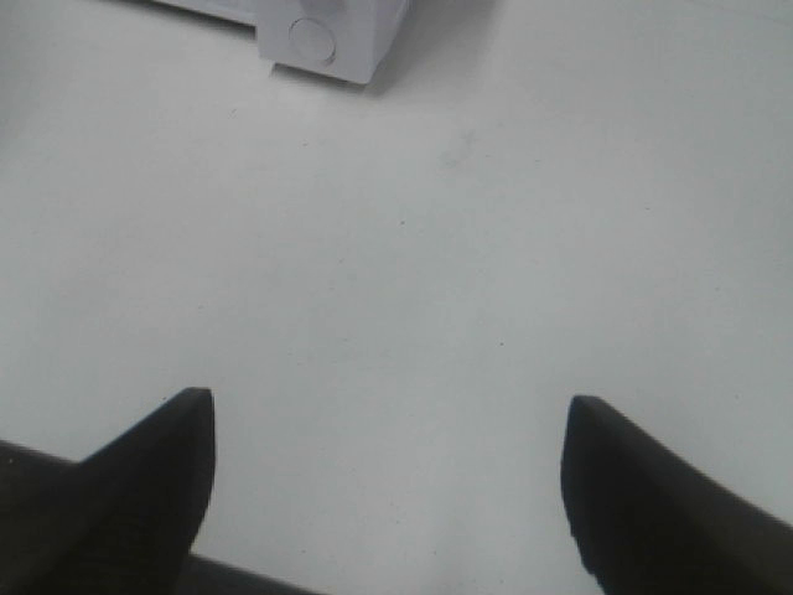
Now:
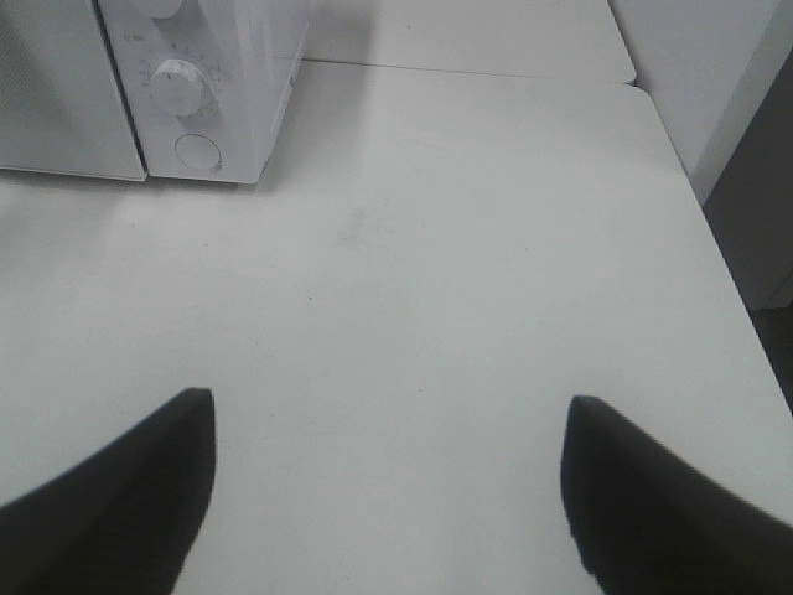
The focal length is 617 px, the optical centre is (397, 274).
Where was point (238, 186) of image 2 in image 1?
[347, 84]
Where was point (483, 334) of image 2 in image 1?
[581, 297]
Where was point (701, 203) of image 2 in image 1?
out of view
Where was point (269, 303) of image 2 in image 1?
[360, 219]
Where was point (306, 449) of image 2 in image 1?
[374, 381]
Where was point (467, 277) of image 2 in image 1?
[575, 230]
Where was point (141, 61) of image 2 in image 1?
out of view
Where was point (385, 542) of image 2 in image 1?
[439, 494]
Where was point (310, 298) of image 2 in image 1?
[403, 222]
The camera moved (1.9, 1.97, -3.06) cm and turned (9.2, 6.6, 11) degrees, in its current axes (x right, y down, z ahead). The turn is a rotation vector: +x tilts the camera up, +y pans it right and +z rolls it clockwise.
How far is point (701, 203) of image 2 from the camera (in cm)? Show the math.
Match in image 1: out of view, so can't triangulate
Depth by eye ≈ 62.6 cm
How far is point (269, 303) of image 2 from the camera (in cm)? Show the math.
Match in image 1: (360, 219)
Lens distortion: small
With the camera's turn undone = (360, 219) rotated by (-9.2, -6.6, -11) degrees = (288, 333)
Shift in y = 333 − 303 = 30 px
Pixels from centre = 333 − 274 = 59 px
Depth = (focal length × move down − pixels from centre × move ahead) ÷ shift = (617 × 1.97 − 59 × (-3.06)) ÷ 30 = (1215.49 − (-180.54)) ÷ 30 = 1396.03 ÷ 30 = 46.5 cm
